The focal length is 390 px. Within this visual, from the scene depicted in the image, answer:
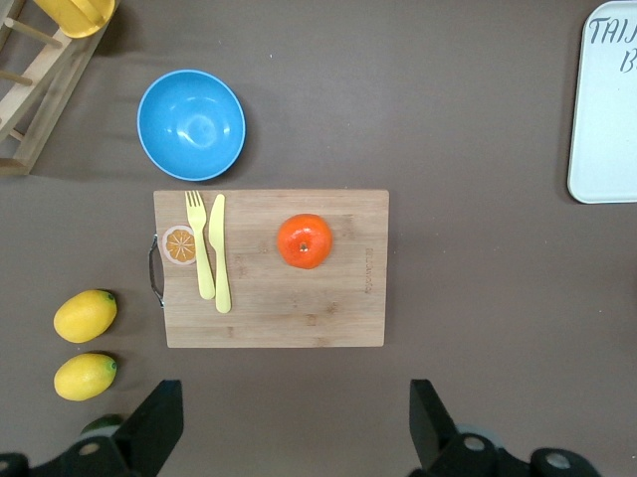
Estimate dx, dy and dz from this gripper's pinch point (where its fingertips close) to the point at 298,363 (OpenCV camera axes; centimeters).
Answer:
(-2.7, 12.6, 43.9)

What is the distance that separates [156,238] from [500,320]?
1.748 ft

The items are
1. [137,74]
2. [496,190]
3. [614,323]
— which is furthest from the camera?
[614,323]

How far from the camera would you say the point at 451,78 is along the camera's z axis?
1.722ft

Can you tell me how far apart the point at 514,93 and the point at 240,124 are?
37.7 cm

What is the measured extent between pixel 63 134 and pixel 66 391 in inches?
14.22

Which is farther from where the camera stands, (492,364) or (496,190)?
(492,364)

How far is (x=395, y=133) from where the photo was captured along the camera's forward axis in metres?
0.538

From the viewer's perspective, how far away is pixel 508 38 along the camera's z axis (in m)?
0.516

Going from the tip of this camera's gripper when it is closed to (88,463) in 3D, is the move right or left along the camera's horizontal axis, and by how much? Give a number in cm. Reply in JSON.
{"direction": "left", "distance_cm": 4.9}

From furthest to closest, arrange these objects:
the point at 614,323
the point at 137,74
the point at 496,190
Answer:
1. the point at 614,323
2. the point at 496,190
3. the point at 137,74

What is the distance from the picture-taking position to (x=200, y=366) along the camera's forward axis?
601 mm

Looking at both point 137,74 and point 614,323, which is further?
point 614,323

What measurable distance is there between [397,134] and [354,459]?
52.5 centimetres

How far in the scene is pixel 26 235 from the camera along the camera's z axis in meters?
0.555

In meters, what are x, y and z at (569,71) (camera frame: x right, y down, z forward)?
(0.341, -0.237, 0.526)

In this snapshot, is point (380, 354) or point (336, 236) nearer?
point (336, 236)

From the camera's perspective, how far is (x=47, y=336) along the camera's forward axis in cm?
58.6

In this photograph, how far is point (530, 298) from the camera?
1.935 feet

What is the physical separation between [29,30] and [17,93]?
0.263ft

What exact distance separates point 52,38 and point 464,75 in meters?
0.514

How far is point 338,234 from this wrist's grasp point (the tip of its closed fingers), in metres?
0.394

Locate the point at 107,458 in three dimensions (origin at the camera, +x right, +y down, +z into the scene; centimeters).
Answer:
(-5.6, 5.6, 9.9)

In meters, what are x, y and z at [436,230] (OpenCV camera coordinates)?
(0.168, -0.019, 0.566)

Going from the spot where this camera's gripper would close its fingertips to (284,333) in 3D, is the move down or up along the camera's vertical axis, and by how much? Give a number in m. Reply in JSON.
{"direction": "down", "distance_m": 0.073}

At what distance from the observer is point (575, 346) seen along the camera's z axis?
607 millimetres

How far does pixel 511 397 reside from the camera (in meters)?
0.622
